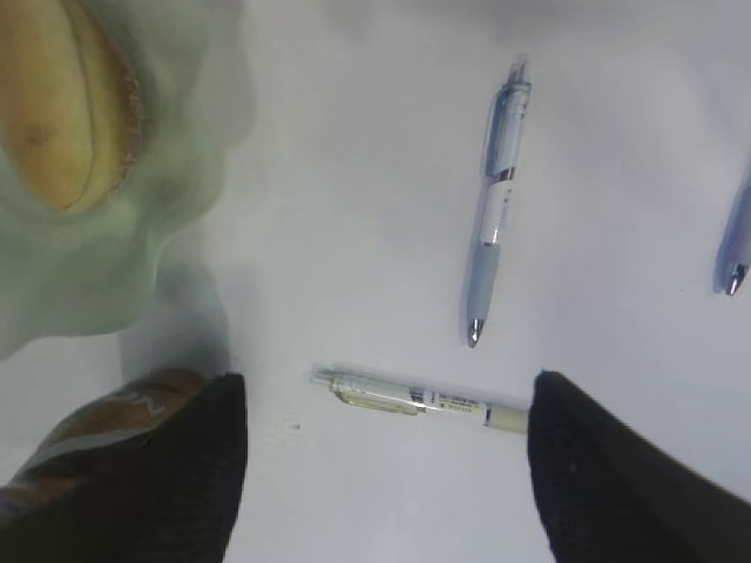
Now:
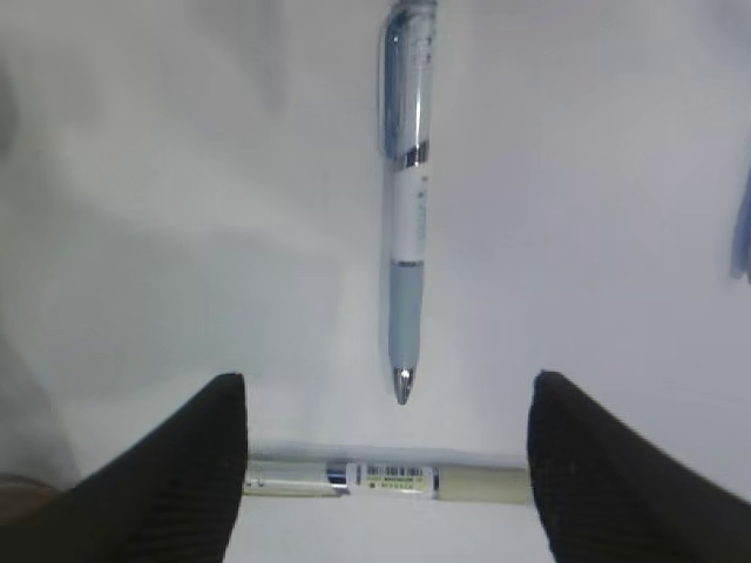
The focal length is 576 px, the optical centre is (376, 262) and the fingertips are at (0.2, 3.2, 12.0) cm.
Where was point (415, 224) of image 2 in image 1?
[499, 219]
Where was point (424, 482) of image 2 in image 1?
[479, 409]
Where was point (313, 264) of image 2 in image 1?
[423, 240]
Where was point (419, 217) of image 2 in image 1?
[502, 215]
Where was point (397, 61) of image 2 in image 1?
[501, 117]
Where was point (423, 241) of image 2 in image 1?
[502, 231]
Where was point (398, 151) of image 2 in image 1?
[494, 172]
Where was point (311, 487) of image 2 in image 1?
[398, 402]
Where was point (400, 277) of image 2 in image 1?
[483, 253]
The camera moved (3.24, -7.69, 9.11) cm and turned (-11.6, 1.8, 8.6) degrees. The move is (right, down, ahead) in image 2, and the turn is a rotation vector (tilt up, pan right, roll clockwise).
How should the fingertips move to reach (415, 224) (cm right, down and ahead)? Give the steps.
Same point in image 1: (499, 219)
Lens distortion: small
Without the rotation = (499, 219) rotated by (11.6, -1.8, -8.6) degrees = (468, 82)
Shift in y = 82 − 224 = -142 px
Pixels from centre = 82 − 262 = -180 px
Depth = (focal length × move down − pixels from centre × move ahead) ÷ shift = (576 × (-7.69) − (-180) × 9.11) ÷ (-142) = (-4429.44 − (-1639.8)) ÷ (-142) = -2789.64 ÷ (-142) = 19.6 cm
Right of the camera = (x − centre x) × depth ÷ focal length = (415 − 376) × 19.6 ÷ 576 = 1.3 cm
Down from the camera = (y − centre y) × depth ÷ focal length = (224 − 262) × 19.6 ÷ 576 = -1.3 cm
Offset = (right, down, depth) − fingertips = (1.3, -1.3, 19.6) − (0.2, 3.2, 12.0) = (1.1, -4.5, 7.6) cm
Between the fingers? no
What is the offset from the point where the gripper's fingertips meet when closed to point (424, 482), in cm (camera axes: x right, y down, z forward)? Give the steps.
Same point in image 1: (479, 409)
Lens distortion: small
Without the rotation = (479, 409) rotated by (11.6, -1.8, -8.6) degrees = (469, 274)
Shift in y = 274 − 482 = -208 px
Pixels from centre = 274 − 262 = 12 px
Depth = (focal length × move down − pixels from centre × move ahead) ÷ shift = (576 × (-7.69) − 12 × 9.11) ÷ (-208) = (-4429.44 − 109.32) ÷ (-208) = -4538.76 ÷ (-208) = 21.8 cm
Right of the camera = (x − centre x) × depth ÷ focal length = (424 − 376) × 21.8 ÷ 576 = 1.8 cm
Down from the camera = (y − centre y) × depth ÷ focal length = (482 − 262) × 21.8 ÷ 576 = 8.3 cm
Offset = (right, down, depth) − fingertips = (1.8, 8.3, 21.8) − (0.2, 3.2, 12.0) = (1.6, 5.1, 9.8) cm
Between the fingers? no
